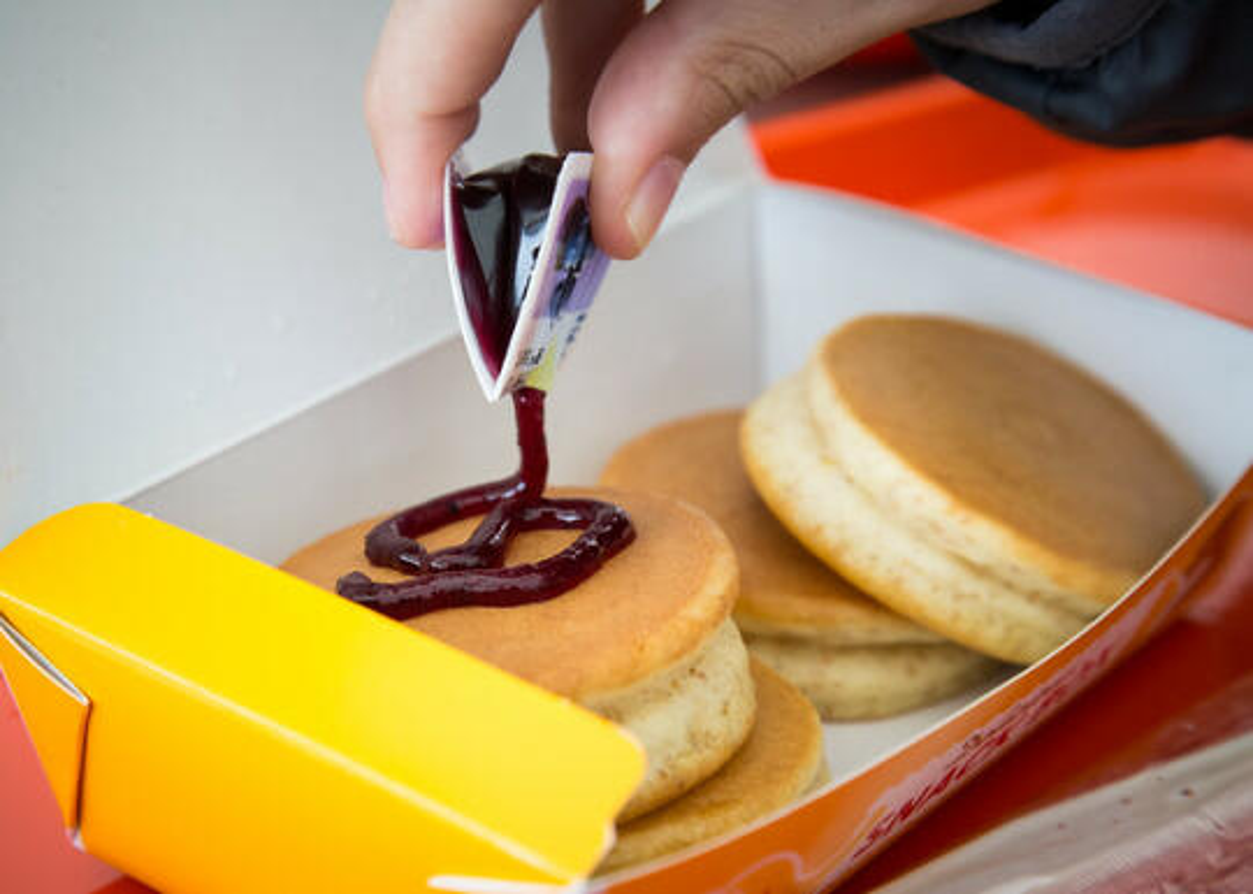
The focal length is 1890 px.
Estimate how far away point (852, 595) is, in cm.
37.7
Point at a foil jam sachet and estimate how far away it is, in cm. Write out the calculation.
Location: (520, 265)
Edges: (513, 388), (525, 156)
Size in pixels = sqrt((525 - 513)^2 + (388 - 156)^2) = 232 px
True size ≈ 3.8 cm
Depth = focal length * true size / size in pixels = 1890 * 3.8 / 232 = 31.0 cm
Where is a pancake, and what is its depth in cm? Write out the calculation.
Location: (609, 632)
Edges: (330, 535), (752, 693)
Size in pixels = sqrt((752 - 330)^2 + (693 - 535)^2) = 451 px
True size ≈ 7.2 cm
Depth = focal length * true size / size in pixels = 1890 * 7.2 / 451 = 30.2 cm
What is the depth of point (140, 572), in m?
0.29
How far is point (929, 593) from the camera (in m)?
0.36
